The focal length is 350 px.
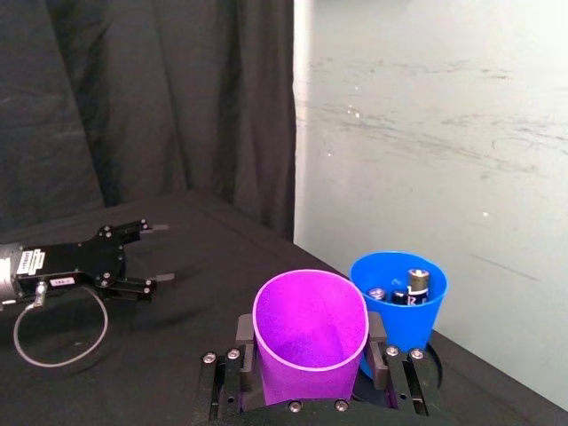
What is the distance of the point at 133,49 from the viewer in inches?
28.79

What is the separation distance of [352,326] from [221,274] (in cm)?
41.8

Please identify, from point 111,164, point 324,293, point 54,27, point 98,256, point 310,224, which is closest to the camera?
point 324,293

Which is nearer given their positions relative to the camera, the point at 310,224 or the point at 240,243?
the point at 240,243

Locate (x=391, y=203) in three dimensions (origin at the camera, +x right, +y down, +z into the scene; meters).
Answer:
(0.253, -0.023, 0.813)

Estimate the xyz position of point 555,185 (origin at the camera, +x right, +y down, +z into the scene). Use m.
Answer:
(0.431, -0.044, 0.549)

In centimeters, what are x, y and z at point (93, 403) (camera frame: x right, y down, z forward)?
(-19.2, 19.2, 35.1)

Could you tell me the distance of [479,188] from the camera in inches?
25.29

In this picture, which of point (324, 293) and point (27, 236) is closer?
point (324, 293)

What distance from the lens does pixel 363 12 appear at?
0.731 m

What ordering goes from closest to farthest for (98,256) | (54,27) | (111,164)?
1. (98,256)
2. (54,27)
3. (111,164)

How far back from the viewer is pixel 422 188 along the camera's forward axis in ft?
2.415

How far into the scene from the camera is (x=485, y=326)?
0.713 metres

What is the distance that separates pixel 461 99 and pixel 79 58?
2.399ft

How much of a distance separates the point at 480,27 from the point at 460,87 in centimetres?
9.6

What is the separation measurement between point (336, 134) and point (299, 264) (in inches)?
16.98

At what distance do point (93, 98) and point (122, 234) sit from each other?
45.7cm

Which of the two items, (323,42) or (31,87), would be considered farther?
(323,42)

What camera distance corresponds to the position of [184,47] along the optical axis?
77.8cm

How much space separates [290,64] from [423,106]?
37.3cm

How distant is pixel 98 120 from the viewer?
0.744 meters

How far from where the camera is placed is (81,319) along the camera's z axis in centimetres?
46.2

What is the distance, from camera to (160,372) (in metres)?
0.385
